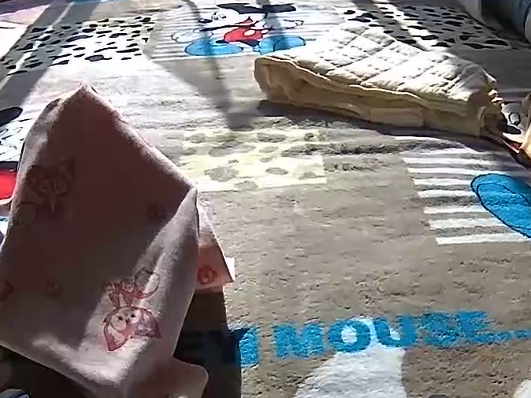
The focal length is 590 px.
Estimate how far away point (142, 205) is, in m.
0.371
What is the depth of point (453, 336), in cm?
36.5
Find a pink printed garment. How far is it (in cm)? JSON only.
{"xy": [109, 249], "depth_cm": 36.0}
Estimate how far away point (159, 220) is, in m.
0.367
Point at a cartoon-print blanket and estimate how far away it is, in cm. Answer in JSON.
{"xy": [402, 267], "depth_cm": 42.3}
